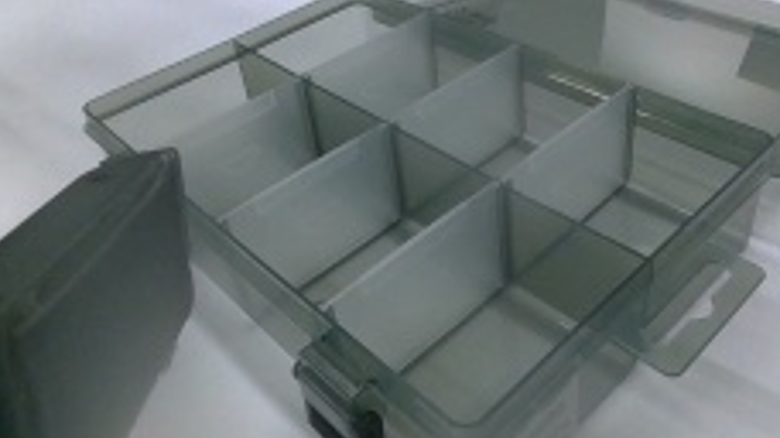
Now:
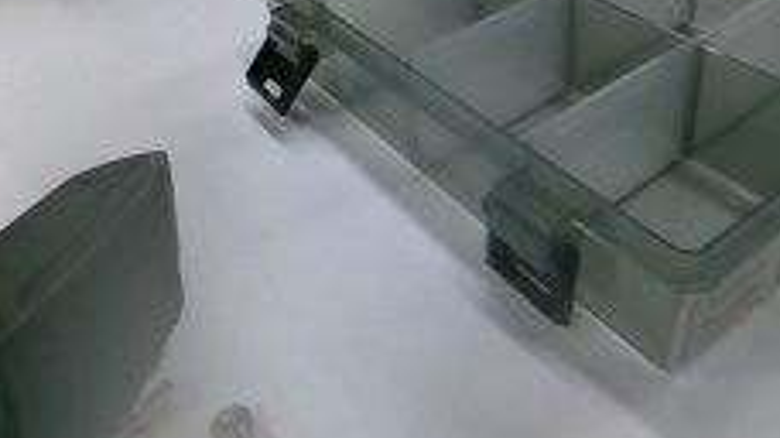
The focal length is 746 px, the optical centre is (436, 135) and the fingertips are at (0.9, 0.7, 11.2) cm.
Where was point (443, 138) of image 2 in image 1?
[259, 298]
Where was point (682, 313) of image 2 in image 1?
out of view
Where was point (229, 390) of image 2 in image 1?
out of view
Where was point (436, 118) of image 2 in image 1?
[249, 280]
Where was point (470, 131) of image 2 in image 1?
[277, 296]
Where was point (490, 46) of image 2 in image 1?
[314, 190]
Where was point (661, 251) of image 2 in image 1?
[444, 425]
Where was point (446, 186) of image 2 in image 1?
[273, 337]
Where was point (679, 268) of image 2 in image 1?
out of view
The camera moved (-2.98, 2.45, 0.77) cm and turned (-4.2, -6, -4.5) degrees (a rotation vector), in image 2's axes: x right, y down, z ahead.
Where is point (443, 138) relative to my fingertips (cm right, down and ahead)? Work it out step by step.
In image 1: (259, 298)
Lens distortion: small
With the camera's turn undone = (259, 298) rotated by (4.2, 6, 4.5) degrees = (332, 228)
Disparity in x = 332 − 443 = -111 px
Pixels from centre = 332 − 436 = -104 px
Depth = (focal length × move right − pixels from centre × move ahead) ÷ disparity = (746 × (-2.98) − (-104) × 0.77) ÷ (-111) = (-2223.08 − (-80.08)) ÷ (-111) = -2143 ÷ (-111) = 19.3 cm
Right of the camera = (x − centre x) × depth ÷ focal length = (443 − 436) × 19.3 ÷ 746 = 0.2 cm
Down from the camera = (y − centre y) × depth ÷ focal length = (138 − 135) × 19.3 ÷ 746 = 0.1 cm
From the fingertips = (right, down, depth) − fingertips = (0.2, 0.1, 19.3) − (0.9, 0.7, 11.2) = (-0.7, -0.6, 8.1) cm
Between the fingers? no
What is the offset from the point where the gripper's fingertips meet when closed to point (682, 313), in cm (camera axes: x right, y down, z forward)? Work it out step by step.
In image 1: out of view, so can't triangulate
Depth by eye ≈ 14.8 cm
Right of the camera = (x − centre x) × depth ÷ focal length = (682 − 436) × 14.8 ÷ 746 = 4.9 cm
Down from the camera = (y − centre y) × depth ÷ focal length = (313 − 135) × 14.8 ÷ 746 = 3.5 cm
From the fingertips = (right, down, depth) − fingertips = (4.9, 3.5, 14.8) − (0.9, 0.7, 11.2) = (4.0, 2.8, 3.6) cm
Between the fingers? no
